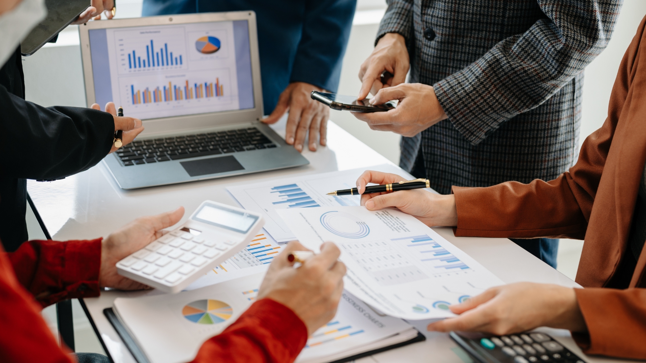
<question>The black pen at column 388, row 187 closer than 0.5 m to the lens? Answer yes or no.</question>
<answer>No</answer>
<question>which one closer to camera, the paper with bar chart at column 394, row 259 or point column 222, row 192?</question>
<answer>paper with bar chart at column 394, row 259</answer>
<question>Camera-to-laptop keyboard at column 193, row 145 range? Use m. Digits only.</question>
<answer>1.37</answer>
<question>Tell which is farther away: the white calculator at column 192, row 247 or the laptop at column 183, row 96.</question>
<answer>laptop</answer>
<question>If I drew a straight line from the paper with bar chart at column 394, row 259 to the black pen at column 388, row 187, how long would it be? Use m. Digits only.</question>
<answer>0.17</answer>
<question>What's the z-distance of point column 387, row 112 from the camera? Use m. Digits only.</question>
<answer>1.26</answer>
